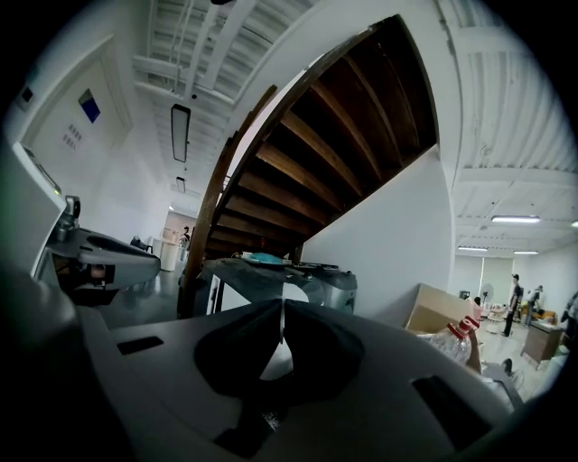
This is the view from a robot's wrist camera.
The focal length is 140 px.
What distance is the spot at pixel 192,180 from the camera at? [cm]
310.8

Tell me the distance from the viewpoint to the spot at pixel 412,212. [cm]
102.4

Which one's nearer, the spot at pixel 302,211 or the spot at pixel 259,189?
spot at pixel 259,189

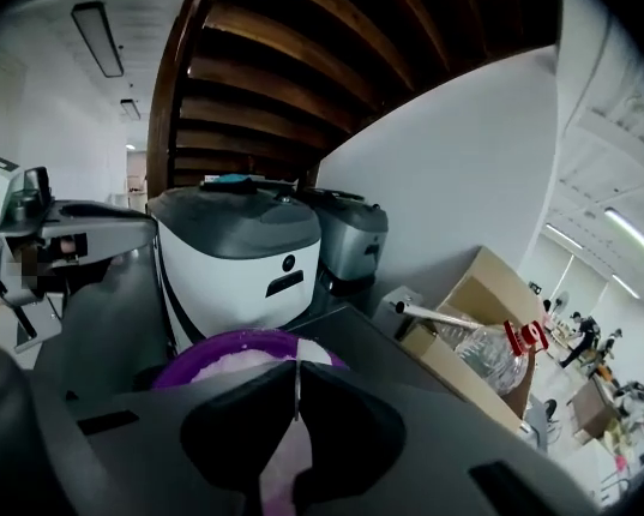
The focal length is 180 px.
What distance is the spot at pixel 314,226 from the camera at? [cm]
58.5

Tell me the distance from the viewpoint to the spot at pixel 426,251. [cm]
116.2

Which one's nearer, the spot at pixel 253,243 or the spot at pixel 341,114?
spot at pixel 253,243

